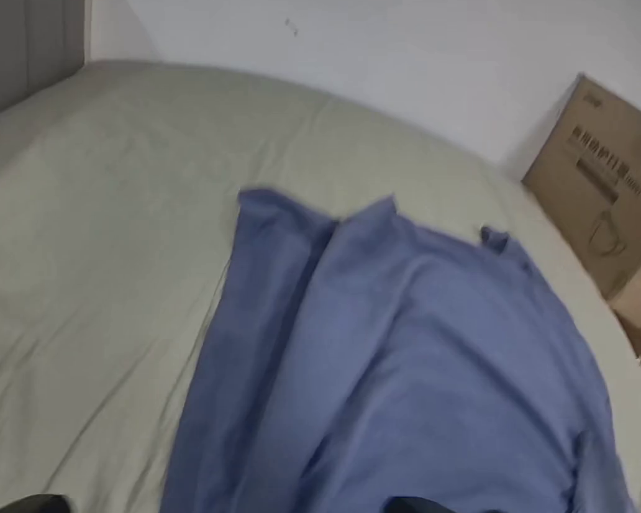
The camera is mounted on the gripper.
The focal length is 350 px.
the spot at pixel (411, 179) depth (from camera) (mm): 663
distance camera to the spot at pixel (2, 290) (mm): 212
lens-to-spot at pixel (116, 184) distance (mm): 364
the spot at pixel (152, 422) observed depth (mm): 190
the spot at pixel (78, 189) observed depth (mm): 338
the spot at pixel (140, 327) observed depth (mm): 238
